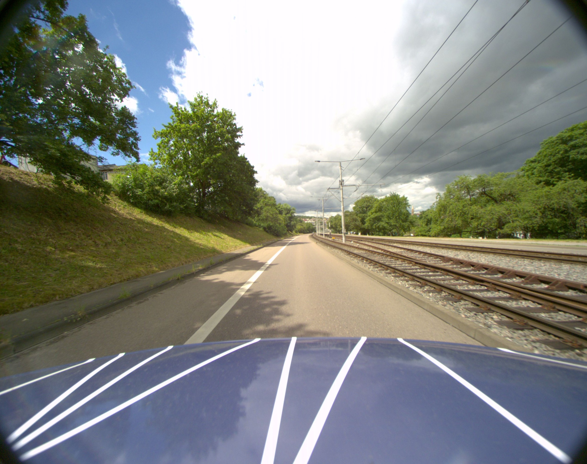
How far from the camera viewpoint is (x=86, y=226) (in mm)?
9698

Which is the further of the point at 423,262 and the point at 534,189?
the point at 534,189

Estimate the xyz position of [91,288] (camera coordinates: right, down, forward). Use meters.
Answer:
(-5.61, 1.49, 5.69)

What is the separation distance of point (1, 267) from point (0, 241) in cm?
173

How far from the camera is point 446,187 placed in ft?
109

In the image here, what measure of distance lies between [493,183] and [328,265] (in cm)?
3292

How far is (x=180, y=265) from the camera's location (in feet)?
32.3

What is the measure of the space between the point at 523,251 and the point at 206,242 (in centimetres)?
2179

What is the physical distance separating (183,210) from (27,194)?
12571mm

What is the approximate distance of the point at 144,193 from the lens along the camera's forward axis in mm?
15655

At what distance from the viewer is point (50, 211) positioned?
931 cm

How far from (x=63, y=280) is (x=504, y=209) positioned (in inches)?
1538

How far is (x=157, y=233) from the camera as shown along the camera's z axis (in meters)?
13.6

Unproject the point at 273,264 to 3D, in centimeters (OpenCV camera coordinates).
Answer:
(-116, 161, 1120)

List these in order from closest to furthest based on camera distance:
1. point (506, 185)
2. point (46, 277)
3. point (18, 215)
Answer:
point (46, 277) → point (18, 215) → point (506, 185)

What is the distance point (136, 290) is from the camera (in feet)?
19.8

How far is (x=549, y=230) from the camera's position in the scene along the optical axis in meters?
34.2

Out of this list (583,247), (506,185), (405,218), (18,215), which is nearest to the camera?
(18,215)

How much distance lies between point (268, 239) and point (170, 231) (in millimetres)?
23276

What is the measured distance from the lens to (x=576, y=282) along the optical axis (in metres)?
5.64

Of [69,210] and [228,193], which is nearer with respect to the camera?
[69,210]

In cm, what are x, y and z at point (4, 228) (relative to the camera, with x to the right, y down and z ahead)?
(-975, -20, 692)
